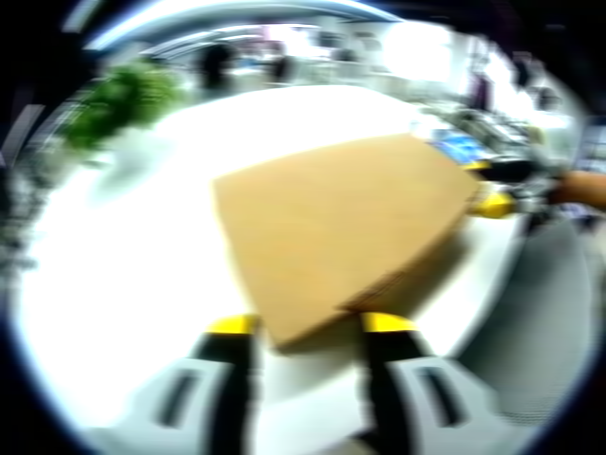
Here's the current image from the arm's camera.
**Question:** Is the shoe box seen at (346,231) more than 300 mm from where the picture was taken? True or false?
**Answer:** False.

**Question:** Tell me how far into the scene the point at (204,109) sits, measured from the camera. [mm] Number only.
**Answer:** 690

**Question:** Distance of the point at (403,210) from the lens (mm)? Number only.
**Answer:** 138

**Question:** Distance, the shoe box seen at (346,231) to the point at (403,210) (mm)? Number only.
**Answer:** 52

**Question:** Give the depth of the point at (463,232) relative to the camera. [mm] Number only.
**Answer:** 247

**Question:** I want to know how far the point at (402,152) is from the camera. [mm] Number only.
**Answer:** 201

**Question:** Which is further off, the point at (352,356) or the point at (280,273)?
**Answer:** point at (352,356)

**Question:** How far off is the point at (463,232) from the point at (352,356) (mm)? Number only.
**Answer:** 249

